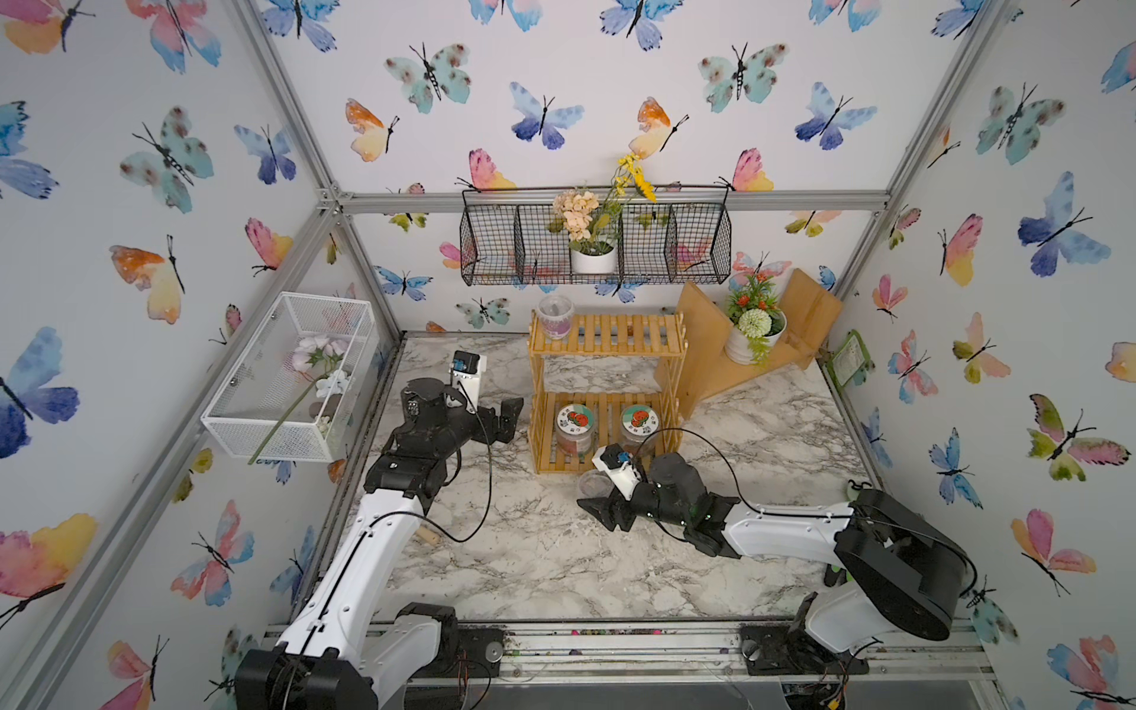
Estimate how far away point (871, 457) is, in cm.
104.3
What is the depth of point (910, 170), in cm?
89.0
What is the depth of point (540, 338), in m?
0.84
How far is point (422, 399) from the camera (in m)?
0.57
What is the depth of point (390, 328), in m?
1.22
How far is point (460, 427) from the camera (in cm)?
66.1
